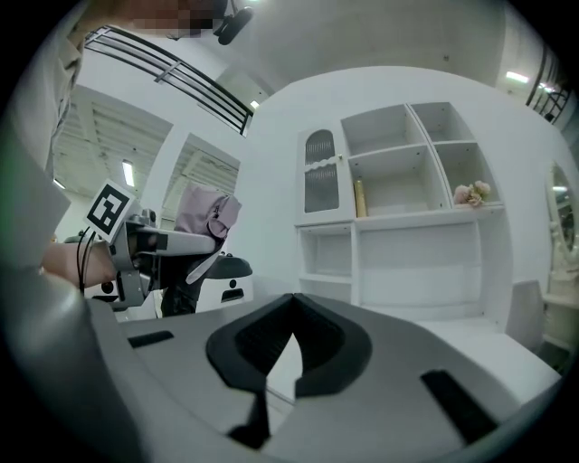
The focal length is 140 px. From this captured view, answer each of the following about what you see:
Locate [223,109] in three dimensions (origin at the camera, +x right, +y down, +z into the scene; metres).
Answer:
(-1.141, -1.982, 1.717)

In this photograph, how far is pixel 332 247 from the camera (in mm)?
830

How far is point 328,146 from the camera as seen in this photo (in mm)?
681

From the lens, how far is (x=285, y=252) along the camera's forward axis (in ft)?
3.42

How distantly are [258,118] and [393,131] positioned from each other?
6.930 feet

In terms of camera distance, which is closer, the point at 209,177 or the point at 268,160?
the point at 268,160

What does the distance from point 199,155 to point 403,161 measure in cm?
260.6

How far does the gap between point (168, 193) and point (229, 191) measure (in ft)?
4.90

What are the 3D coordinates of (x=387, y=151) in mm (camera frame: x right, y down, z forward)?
(446, -352, 502)

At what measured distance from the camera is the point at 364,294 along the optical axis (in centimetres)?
67.0

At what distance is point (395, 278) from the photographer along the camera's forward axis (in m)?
0.59

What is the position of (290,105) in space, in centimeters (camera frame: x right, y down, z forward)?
(-0.2, -157.9, 140.6)

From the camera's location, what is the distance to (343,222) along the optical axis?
0.58 m

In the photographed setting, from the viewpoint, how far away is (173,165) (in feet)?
3.53

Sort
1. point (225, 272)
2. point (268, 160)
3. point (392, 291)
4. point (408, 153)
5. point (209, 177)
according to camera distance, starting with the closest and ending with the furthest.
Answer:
point (408, 153)
point (392, 291)
point (225, 272)
point (268, 160)
point (209, 177)

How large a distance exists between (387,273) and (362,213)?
1.177 ft

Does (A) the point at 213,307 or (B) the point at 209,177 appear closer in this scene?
(A) the point at 213,307

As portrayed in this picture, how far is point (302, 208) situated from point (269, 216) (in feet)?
1.92

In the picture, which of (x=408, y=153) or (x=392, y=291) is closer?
(x=408, y=153)

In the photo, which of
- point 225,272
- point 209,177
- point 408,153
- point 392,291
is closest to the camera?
point 408,153

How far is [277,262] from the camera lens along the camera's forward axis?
1077mm

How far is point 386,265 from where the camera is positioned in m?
0.63

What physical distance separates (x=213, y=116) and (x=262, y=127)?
0.72 meters
